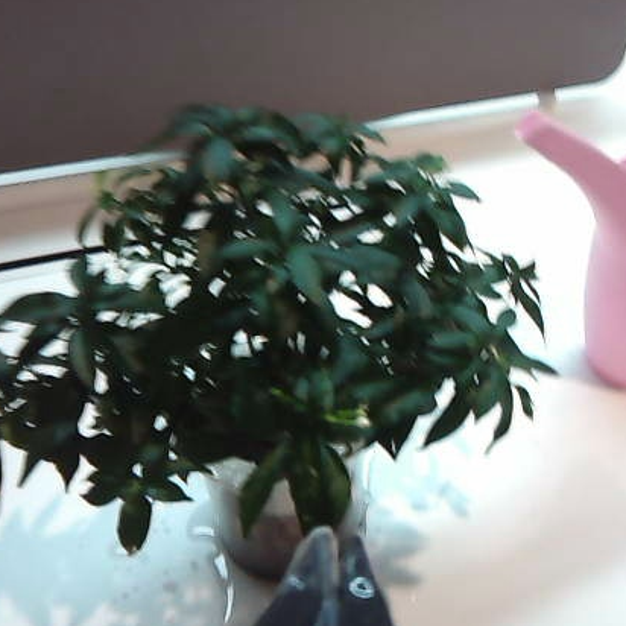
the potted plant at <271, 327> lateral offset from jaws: 4 centimetres left
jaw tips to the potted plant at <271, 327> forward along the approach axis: 13 centimetres
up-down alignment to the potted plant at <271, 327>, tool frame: 4 centimetres down
